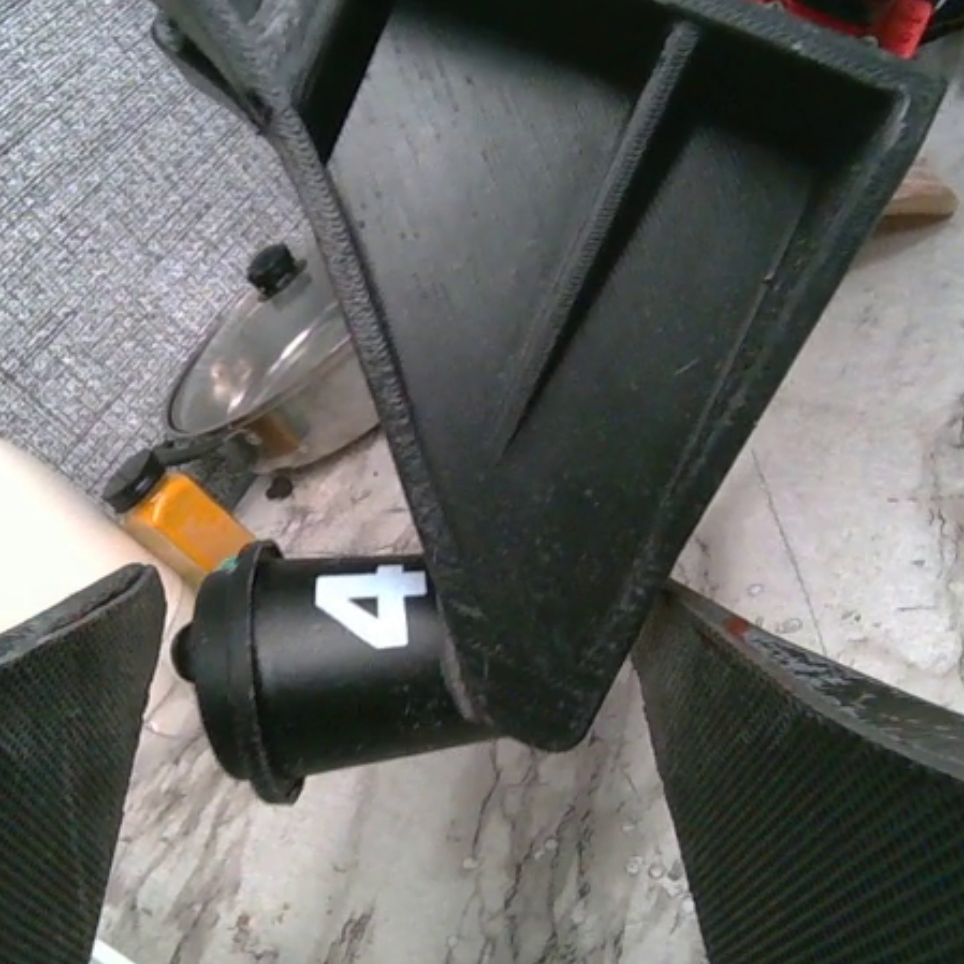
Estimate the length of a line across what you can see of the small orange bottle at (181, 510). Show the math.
Actual span ~ 5.2 cm
Endpoints: (147, 549), (201, 488)
Span in the image = sqrt((201 - 147)**2 + (549 - 488)**2) = 81 px
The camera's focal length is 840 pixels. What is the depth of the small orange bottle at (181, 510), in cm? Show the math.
Distance from the camera = focal length * actual span / span in the image = 840 * 5.2 / 81 = 53.9 cm
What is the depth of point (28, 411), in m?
0.63
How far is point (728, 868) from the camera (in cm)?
10.3
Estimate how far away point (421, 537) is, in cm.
10.3
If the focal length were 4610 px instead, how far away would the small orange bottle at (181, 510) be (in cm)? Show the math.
Distance from the camera = focal length * actual span / span in the image = 4610 * 5.2 / 81 = 296.0 cm
